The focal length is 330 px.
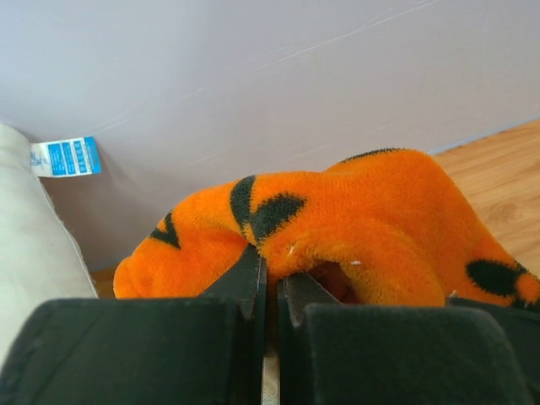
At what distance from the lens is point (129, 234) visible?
1.857 ft

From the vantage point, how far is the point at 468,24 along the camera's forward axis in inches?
15.65

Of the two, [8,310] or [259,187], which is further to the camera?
[8,310]

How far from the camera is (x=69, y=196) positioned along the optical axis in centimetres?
49.0

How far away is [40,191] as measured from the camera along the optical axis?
37.5cm

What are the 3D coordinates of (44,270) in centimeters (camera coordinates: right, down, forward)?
(-21.1, 5.9, 29.7)

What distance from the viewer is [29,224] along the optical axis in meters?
0.324

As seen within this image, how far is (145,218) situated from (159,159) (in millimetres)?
126

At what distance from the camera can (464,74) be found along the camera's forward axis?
0.444m

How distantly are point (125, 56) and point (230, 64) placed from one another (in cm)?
11.8

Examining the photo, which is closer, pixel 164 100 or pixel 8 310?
pixel 8 310

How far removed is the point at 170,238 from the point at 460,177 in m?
0.477

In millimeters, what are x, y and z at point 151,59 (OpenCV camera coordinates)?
(-142, -167, 374)

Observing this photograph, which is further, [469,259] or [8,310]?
[8,310]

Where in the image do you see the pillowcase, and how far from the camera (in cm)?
(380, 211), 11.2 cm

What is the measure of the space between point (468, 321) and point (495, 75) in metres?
0.543

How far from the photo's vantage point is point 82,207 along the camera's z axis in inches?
20.05

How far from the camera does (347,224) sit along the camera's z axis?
105mm
